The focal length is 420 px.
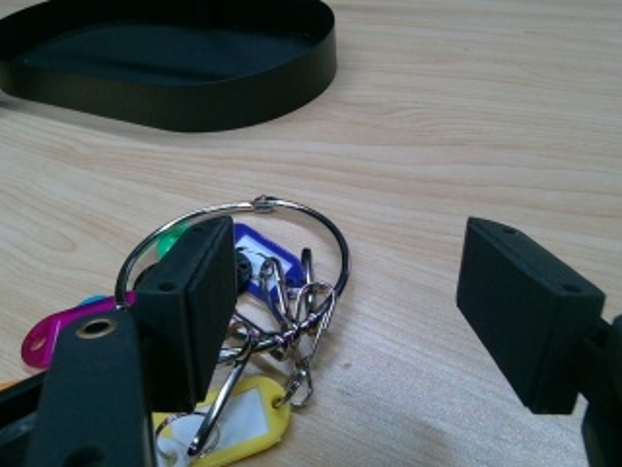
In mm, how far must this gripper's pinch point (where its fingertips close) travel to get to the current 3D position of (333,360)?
46

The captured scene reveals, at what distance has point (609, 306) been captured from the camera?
145mm

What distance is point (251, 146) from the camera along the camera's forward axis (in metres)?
0.235

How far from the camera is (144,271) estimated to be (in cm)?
17.5

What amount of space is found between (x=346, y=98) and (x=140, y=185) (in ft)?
0.436

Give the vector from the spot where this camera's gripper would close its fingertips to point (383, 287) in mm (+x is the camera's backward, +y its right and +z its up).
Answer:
(-47, 18, -14)

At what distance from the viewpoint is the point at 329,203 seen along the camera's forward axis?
0.642ft

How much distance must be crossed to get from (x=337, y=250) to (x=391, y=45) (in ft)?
0.680

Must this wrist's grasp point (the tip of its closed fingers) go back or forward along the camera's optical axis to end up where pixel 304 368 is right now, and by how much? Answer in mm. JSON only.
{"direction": "forward", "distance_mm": 18}

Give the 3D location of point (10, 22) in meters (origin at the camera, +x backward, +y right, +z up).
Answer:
(-0.357, -0.254, 0.179)

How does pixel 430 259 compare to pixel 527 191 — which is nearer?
pixel 430 259

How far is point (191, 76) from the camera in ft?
0.997

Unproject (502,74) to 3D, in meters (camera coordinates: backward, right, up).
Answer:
(-0.266, 0.122, 0.101)

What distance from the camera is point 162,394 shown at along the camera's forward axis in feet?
0.242

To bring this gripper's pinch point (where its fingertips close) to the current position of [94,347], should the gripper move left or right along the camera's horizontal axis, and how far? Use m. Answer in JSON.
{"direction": "left", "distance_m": 0.042}

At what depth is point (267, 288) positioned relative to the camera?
6.14 inches

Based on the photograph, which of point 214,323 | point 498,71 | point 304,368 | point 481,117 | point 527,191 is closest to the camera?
point 214,323

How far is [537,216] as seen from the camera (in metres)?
0.177

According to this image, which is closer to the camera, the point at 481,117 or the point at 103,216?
the point at 103,216

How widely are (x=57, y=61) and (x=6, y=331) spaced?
0.282 m

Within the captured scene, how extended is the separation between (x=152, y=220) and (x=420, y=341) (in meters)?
0.132

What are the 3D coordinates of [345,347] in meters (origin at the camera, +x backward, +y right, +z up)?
(-0.143, 0.012, -0.039)

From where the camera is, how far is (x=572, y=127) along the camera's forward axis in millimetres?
219

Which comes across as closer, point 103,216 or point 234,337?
point 234,337

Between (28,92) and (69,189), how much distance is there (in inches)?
5.07

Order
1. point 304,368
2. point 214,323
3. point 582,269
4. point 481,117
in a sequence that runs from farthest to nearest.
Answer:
point 481,117 > point 582,269 > point 304,368 > point 214,323

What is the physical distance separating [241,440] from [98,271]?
0.101 meters
